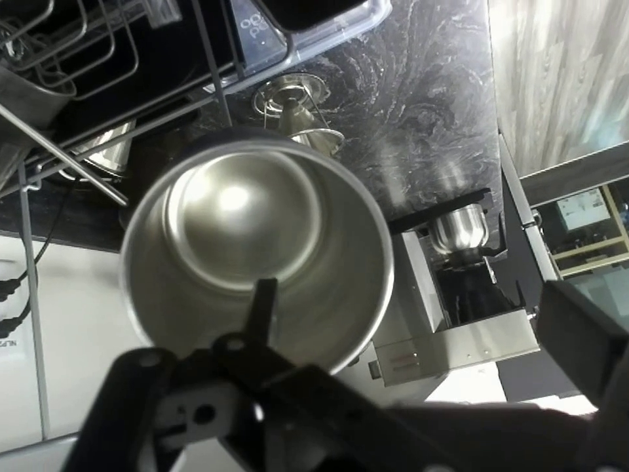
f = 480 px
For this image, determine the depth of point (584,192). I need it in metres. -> Depth: 4.79m.
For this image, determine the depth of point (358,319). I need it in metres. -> Depth: 0.18m.
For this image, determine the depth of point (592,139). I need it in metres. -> Depth: 4.14m.
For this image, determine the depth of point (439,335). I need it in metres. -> Depth: 1.36m.
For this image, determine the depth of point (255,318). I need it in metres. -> Depth: 0.13m.
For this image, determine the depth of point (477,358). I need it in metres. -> Depth: 1.31m.
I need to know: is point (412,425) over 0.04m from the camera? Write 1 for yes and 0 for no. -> 1
